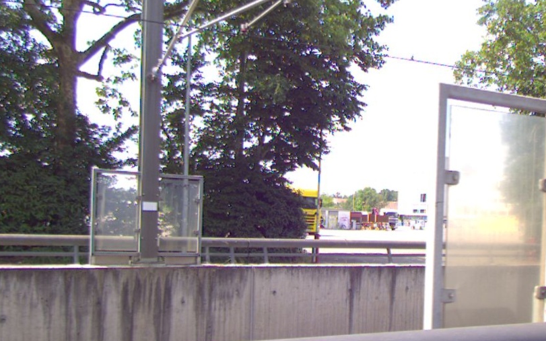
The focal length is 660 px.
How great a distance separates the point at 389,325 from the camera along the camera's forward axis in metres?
11.4

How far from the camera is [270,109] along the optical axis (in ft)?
71.4

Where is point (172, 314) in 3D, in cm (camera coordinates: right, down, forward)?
(-145, 203, 975)

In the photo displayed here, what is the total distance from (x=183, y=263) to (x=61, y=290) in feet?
5.46

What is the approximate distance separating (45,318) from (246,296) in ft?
9.39

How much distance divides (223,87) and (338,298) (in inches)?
469

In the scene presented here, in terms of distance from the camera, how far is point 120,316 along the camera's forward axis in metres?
9.44

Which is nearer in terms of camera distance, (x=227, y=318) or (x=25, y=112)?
(x=227, y=318)

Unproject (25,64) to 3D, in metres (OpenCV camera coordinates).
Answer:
(-6.51, -2.64, 18.98)

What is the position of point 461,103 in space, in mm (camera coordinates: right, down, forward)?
(752, -257, 2609)

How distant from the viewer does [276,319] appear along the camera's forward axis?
410 inches

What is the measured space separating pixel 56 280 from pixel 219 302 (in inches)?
90.5

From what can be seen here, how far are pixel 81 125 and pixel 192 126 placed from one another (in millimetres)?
3307

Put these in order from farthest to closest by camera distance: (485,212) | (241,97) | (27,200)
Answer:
1. (241,97)
2. (27,200)
3. (485,212)

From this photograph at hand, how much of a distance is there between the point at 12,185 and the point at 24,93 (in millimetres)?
2411

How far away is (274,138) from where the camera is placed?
73.6 feet

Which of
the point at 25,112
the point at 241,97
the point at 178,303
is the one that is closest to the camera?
the point at 178,303

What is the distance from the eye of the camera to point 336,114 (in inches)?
779

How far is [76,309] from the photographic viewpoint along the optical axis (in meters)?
9.22

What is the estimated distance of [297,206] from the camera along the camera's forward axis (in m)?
22.6

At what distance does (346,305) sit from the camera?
10997mm

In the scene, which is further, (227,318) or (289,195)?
(289,195)

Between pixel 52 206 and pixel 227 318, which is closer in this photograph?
pixel 227 318
